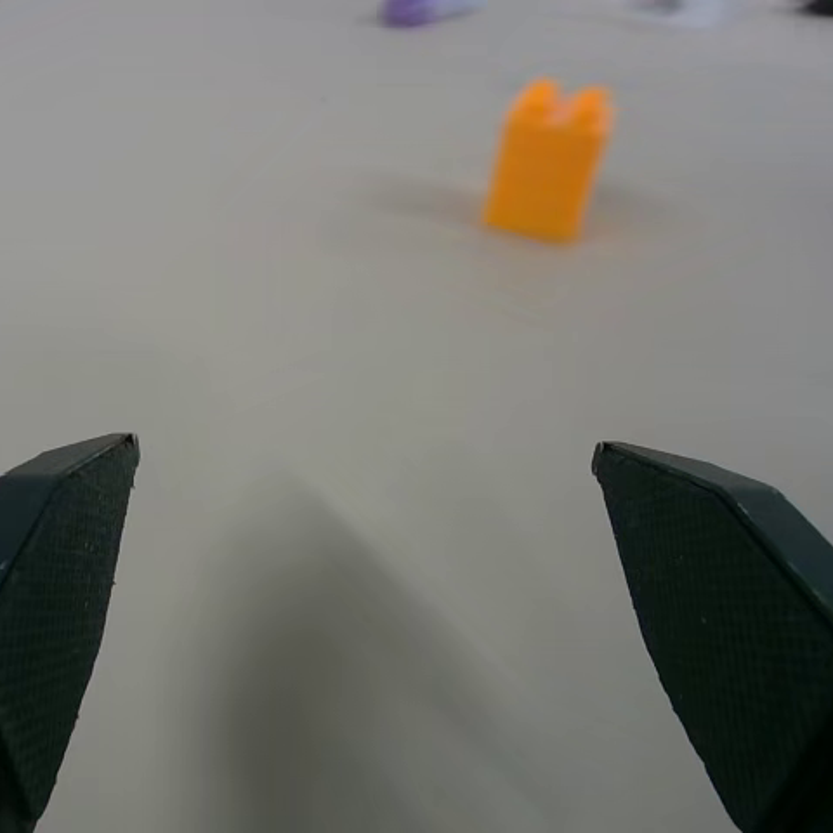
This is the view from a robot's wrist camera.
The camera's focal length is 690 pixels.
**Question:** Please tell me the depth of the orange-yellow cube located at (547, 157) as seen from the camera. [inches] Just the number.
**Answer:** 8.7

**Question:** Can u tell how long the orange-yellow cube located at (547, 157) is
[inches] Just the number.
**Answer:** 1.8

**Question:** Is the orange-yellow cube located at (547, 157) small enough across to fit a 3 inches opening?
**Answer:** Yes.

